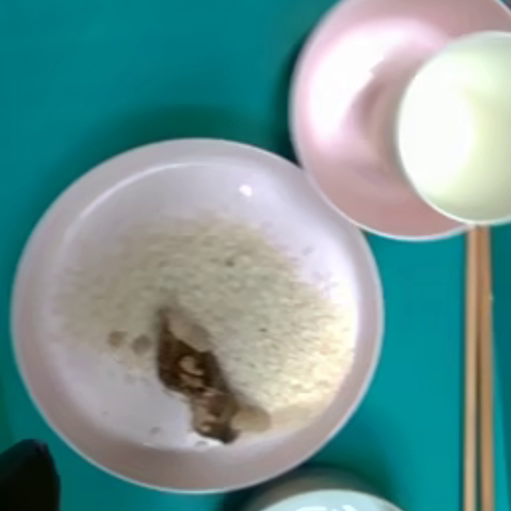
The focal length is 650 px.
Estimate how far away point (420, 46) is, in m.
0.323
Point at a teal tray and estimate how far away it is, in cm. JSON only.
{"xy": [94, 22], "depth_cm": 31.9}
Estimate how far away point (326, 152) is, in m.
0.312
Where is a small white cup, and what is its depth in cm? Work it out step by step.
Location: (472, 172)
Opposite edges: (490, 32), (490, 224)
Span in the image = 224 − 32 = 192 px
True span ≈ 7.5 cm
Distance = focal length × true span ÷ span in the image = 650 × 7.5 ÷ 192 = 25.4 cm
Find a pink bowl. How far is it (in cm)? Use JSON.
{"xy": [414, 10], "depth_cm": 30.3}
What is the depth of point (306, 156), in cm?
29.4
